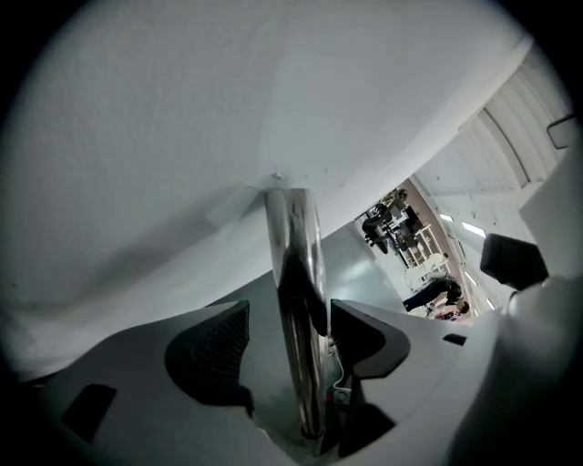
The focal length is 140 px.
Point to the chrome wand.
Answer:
(294,265)

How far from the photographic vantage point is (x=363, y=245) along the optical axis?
161.4cm

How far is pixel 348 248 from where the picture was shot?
1323 millimetres

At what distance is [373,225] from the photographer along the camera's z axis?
1.820m

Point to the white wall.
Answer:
[181, 136]
